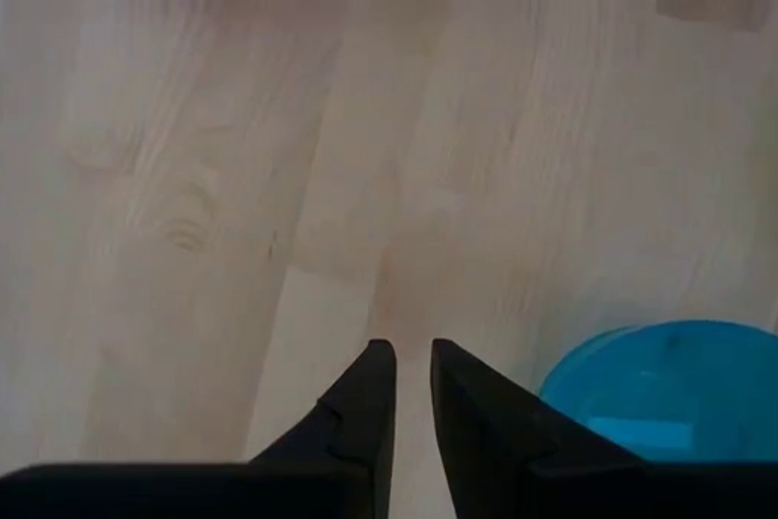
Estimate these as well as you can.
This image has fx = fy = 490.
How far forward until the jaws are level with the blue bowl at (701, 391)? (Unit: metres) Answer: 0.089
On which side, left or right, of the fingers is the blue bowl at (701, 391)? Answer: right
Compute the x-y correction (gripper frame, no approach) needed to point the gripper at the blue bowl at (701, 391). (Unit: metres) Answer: 0.137 to the right and 0.066 down
